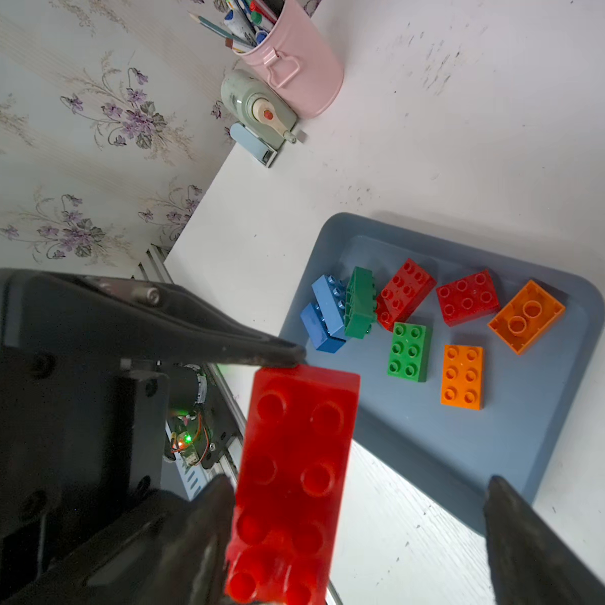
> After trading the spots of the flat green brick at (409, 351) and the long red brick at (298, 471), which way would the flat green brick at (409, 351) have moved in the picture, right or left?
left
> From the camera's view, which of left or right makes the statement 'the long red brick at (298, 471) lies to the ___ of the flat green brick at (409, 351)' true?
left
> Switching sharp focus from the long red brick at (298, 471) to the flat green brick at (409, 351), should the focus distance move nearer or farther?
farther
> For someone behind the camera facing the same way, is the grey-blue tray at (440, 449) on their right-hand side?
yes
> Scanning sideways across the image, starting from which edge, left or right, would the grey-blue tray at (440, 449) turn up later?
left
